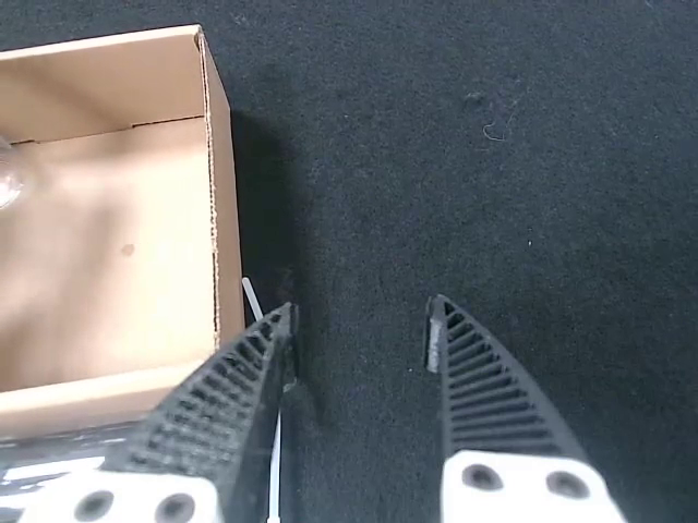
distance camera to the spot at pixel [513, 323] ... 20 cm.
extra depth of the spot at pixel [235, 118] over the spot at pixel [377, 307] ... 5 cm.
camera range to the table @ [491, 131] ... 24 cm.
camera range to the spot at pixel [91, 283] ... 21 cm.
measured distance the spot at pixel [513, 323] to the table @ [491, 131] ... 9 cm.
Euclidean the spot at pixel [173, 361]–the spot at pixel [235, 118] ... 12 cm.
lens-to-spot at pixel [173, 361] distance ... 20 cm.
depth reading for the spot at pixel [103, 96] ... 22 cm.
